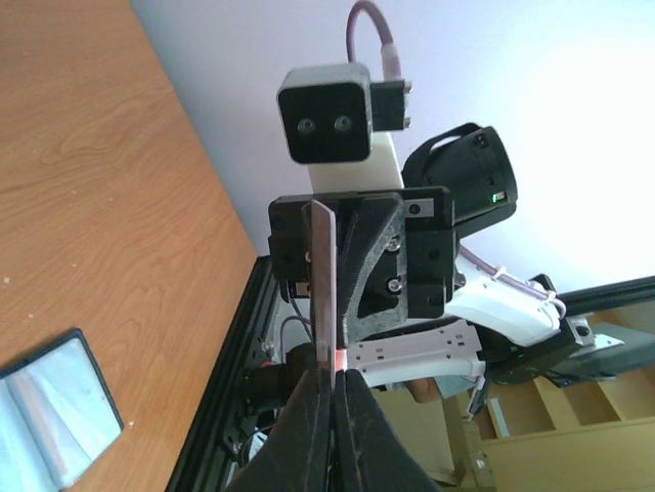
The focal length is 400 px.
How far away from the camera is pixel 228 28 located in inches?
24.93

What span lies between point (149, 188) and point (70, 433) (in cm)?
30.0

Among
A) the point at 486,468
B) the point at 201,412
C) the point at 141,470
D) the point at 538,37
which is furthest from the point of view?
the point at 486,468

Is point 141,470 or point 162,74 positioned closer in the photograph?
point 141,470

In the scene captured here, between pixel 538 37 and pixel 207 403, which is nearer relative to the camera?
pixel 207 403

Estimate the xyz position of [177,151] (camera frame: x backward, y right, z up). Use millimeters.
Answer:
(-598, -220, 144)

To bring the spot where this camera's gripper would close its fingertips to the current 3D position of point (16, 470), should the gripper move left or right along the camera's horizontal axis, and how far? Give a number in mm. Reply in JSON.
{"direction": "left", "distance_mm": 212}

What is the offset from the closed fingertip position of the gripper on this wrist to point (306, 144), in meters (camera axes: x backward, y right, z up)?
(-0.104, -0.010, 0.086)

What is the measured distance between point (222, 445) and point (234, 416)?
4.2 centimetres

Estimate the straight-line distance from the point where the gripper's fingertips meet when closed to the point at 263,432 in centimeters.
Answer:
56.9

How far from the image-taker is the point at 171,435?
43.0 cm

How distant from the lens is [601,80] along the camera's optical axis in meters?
0.626

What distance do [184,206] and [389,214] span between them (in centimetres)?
45.6

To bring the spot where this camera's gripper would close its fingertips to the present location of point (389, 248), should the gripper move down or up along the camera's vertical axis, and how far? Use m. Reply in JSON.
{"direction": "up", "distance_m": 0.034}

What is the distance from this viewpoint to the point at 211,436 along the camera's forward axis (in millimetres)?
486

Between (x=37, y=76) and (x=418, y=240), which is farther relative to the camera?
(x=37, y=76)

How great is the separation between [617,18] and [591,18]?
0.122ft

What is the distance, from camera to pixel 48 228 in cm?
35.3

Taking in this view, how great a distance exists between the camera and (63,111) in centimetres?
40.5

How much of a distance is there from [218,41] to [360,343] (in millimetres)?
523

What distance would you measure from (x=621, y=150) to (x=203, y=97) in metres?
0.728

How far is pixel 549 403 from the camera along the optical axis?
3.582m

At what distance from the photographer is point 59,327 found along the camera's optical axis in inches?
13.33

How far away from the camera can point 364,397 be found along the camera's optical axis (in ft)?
0.251

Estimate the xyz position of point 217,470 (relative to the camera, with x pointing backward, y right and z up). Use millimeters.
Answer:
(-485, -130, -273)

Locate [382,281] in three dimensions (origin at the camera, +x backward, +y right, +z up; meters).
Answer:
(-0.202, 0.029, -0.017)

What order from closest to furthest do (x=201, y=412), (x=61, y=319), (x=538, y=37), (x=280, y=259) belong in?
1. (x=280, y=259)
2. (x=61, y=319)
3. (x=201, y=412)
4. (x=538, y=37)
